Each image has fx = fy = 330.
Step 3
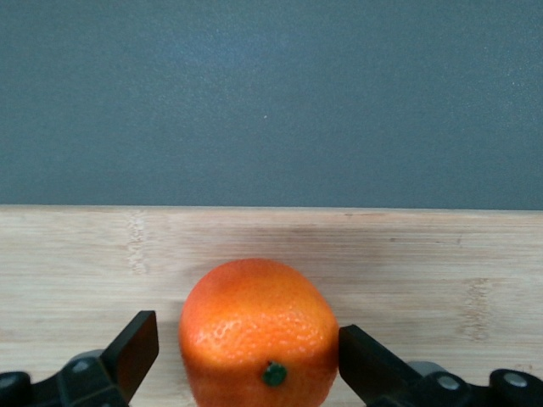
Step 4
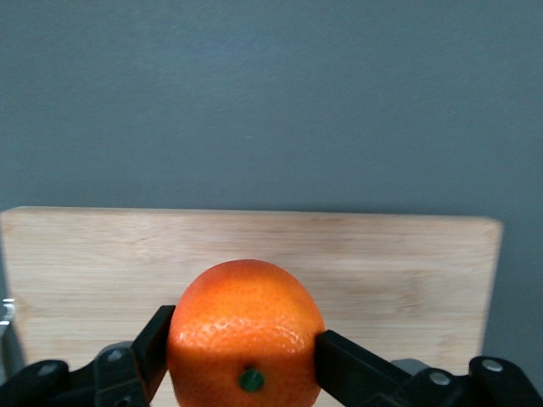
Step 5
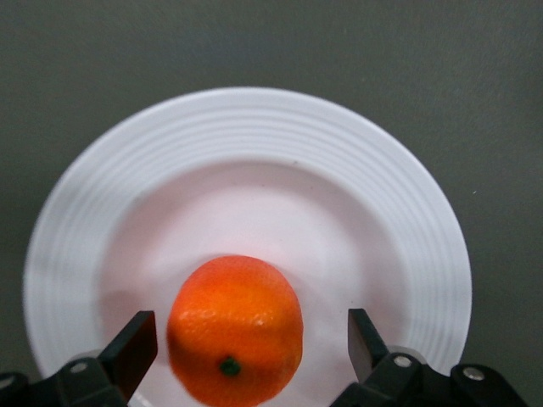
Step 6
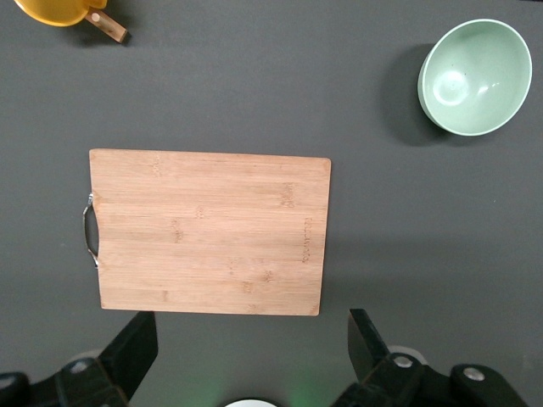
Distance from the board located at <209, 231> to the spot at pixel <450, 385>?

approximately 401 mm

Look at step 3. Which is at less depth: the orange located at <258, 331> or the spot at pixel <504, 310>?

the orange located at <258, 331>

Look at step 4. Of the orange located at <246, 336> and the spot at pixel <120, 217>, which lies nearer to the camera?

the orange located at <246, 336>

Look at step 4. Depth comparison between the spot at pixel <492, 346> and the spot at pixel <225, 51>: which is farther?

the spot at pixel <492, 346>

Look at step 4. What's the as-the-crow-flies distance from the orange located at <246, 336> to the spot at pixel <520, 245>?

approximately 223 mm

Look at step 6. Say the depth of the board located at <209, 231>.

approximately 472 mm

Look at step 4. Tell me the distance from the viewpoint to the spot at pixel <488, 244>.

approximately 223 mm

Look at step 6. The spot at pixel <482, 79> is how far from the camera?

approximately 432 mm

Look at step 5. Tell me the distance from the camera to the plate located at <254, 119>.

approximately 155 mm

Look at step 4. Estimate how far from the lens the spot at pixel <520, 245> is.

approximately 238 mm

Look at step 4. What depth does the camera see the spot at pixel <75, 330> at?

approximately 227 mm

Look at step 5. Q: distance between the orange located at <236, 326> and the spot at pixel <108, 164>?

approximately 97 mm

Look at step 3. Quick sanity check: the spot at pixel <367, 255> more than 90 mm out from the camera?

yes

